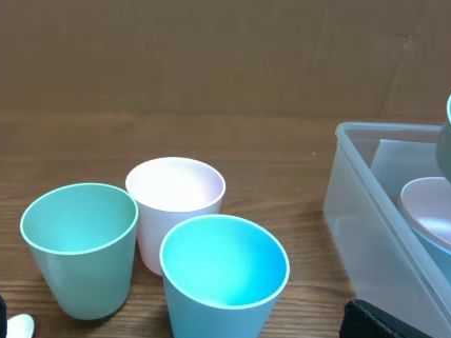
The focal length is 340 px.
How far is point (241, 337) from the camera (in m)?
0.20
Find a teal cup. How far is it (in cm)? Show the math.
Pixel: (78, 221)
Edge pixels: (62, 187), (122, 303)
Size in pixels = sqrt((122 - 62)^2 + (303 - 187)^2) = 131 px
Physical size ≈ 9.9 cm
Distance from the camera = focal length * physical size / size in pixels = 340 * 9.9 / 131 = 25.7 cm
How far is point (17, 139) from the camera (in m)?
0.50
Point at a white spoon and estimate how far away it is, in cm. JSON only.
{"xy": [20, 324], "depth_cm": 24.9}
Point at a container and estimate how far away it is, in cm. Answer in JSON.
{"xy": [385, 156], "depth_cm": 33.5}
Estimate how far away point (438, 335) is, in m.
0.17
